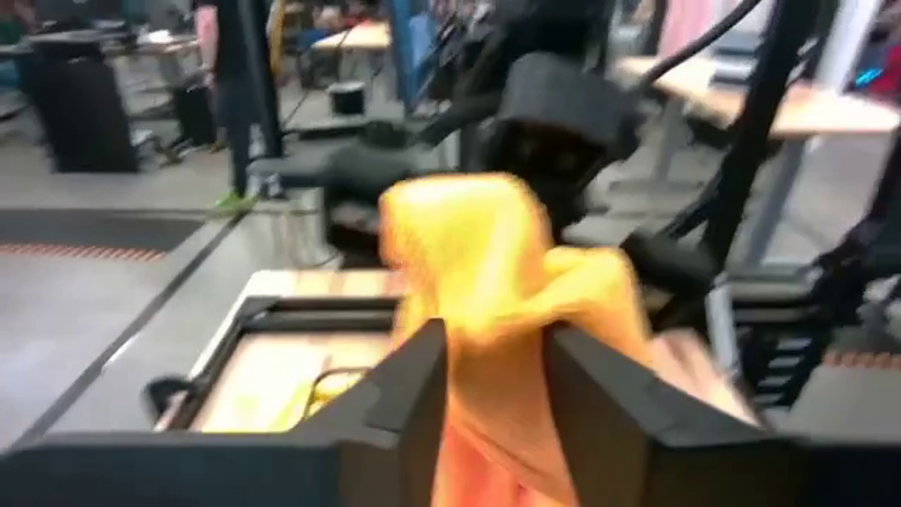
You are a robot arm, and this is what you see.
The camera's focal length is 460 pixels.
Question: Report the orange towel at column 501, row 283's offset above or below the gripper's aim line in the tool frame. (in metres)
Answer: 0.010 metres up.

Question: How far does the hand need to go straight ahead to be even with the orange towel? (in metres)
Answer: 0.008 metres.

